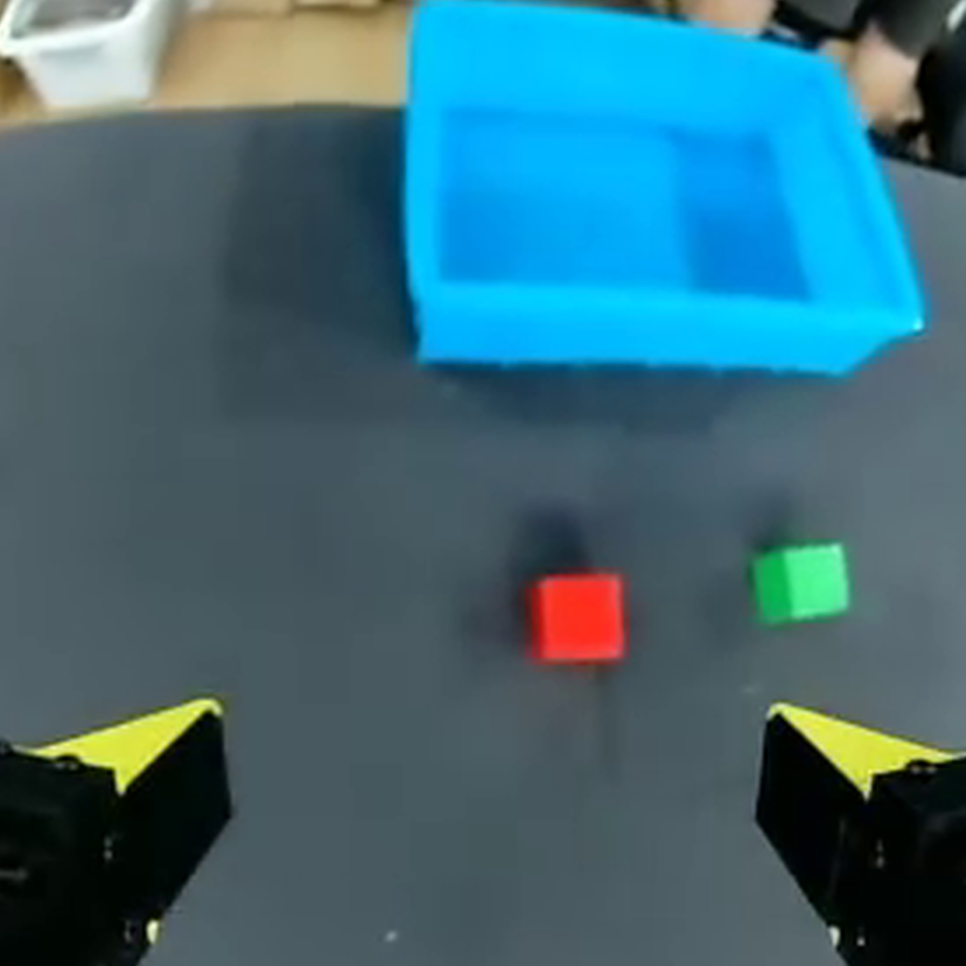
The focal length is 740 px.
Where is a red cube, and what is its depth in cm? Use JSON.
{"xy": [579, 617], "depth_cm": 27.3}
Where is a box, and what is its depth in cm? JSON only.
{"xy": [645, 222], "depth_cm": 36.4}
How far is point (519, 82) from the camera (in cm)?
35.1
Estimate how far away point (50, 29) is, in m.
1.029
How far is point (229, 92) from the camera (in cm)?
122.1
